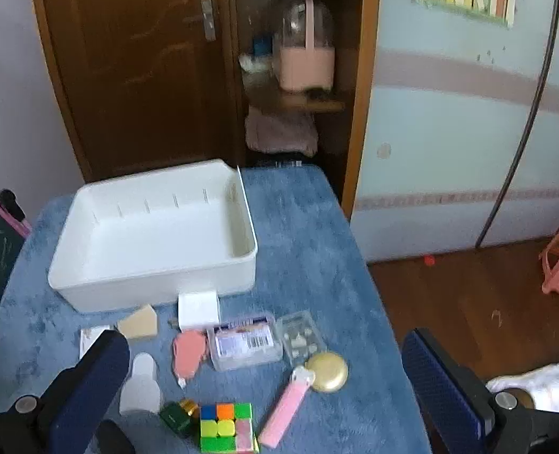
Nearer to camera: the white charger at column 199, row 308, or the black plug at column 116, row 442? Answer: black plug
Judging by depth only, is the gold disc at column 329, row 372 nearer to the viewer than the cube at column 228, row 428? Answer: nope
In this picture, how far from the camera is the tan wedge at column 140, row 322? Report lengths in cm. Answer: 40.5
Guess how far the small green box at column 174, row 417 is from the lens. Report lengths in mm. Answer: 302
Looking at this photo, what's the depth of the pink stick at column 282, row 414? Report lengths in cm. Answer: 32.2
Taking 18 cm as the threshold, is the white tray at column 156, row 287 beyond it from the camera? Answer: yep
